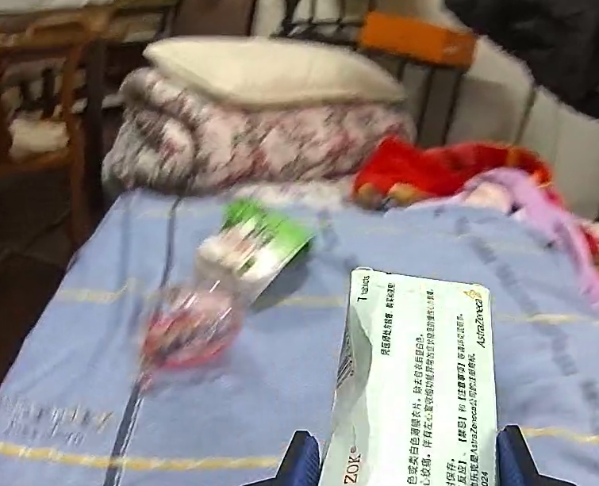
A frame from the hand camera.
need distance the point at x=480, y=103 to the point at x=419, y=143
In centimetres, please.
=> My estimate is 28.5 cm.
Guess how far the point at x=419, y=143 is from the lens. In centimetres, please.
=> The camera is 180.8 cm from the point at x=419, y=143.
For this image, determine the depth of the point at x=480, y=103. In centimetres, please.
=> About 163.6 cm.
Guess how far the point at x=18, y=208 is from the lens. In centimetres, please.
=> It's roughly 167.1 cm from the lens.
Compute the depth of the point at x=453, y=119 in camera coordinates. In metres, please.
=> Depth: 1.731 m.
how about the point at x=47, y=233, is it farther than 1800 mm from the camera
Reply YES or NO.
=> NO
